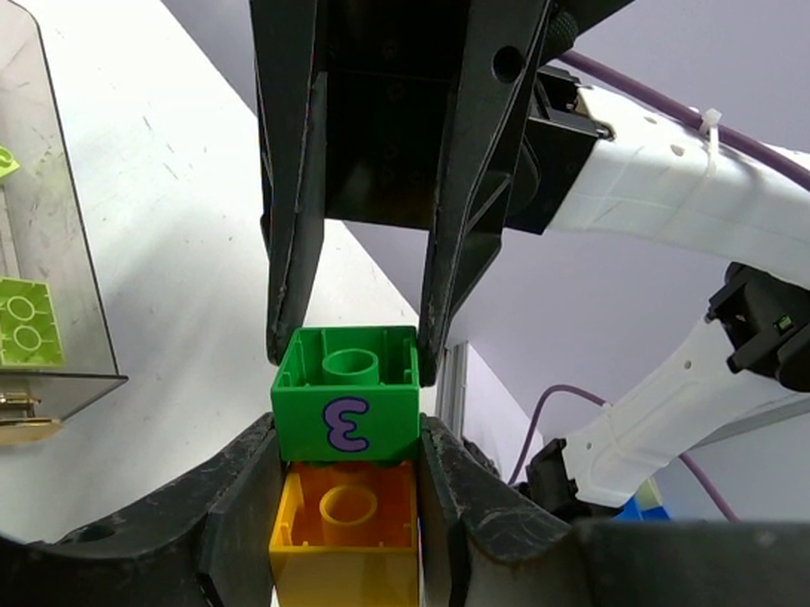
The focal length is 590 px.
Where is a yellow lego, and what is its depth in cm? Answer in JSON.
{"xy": [345, 542], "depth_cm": 12.5}
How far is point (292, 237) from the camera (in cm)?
14.1
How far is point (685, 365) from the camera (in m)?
0.431
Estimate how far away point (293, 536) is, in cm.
12.9
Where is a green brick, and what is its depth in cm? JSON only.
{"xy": [345, 393], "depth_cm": 12.5}
